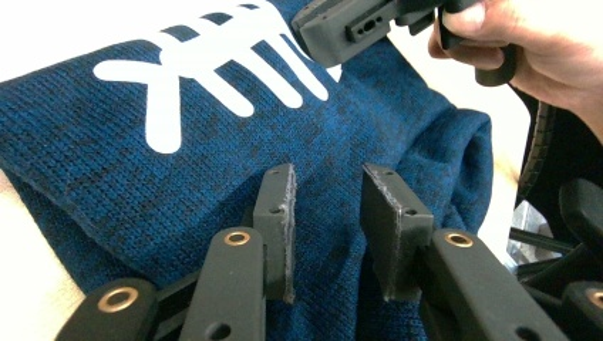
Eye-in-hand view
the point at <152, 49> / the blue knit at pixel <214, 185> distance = 4.5 centimeters
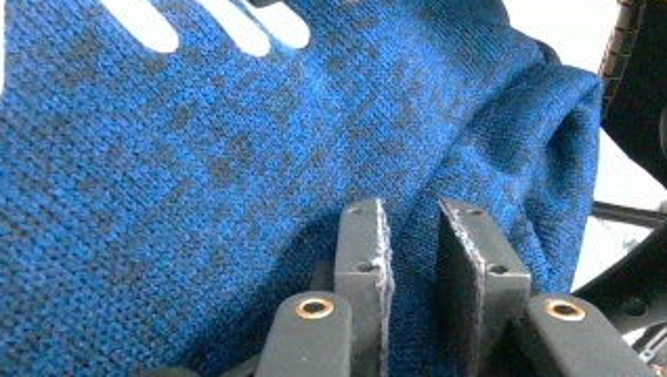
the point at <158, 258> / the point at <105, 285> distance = 0.9 centimeters
